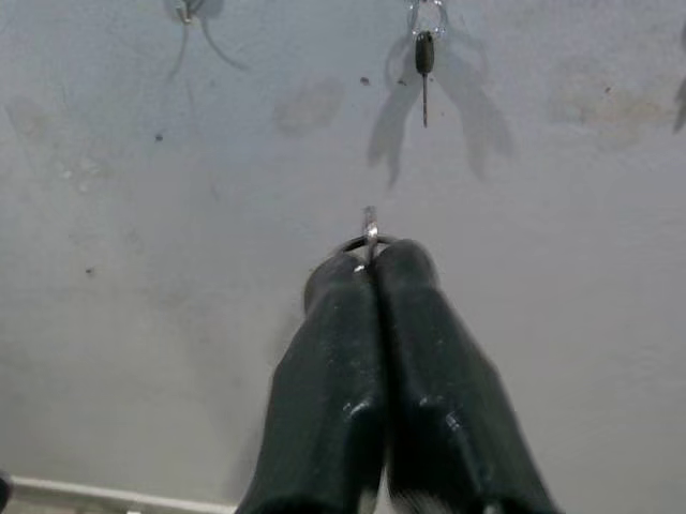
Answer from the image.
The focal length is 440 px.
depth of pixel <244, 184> Looks like 50.3 cm.
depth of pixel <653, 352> Looks like 47.8 cm.
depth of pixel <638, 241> Looks like 42.1 cm.
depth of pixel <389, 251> Looks like 9.5 cm.
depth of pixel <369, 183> Looks like 46.1 cm.
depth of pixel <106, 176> Looks like 55.4 cm.
